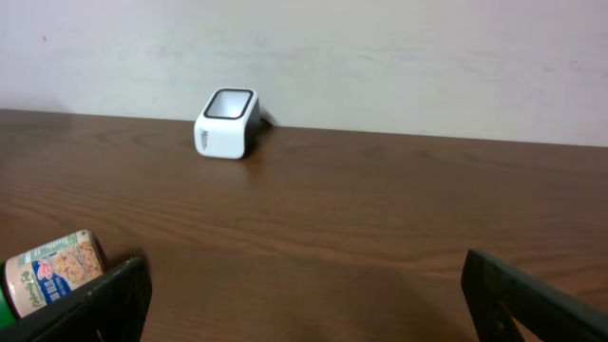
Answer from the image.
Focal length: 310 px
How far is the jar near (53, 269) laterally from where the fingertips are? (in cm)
19.7 centimetres left
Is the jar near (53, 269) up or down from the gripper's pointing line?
down
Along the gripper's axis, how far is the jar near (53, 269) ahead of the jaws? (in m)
about 0.114 metres
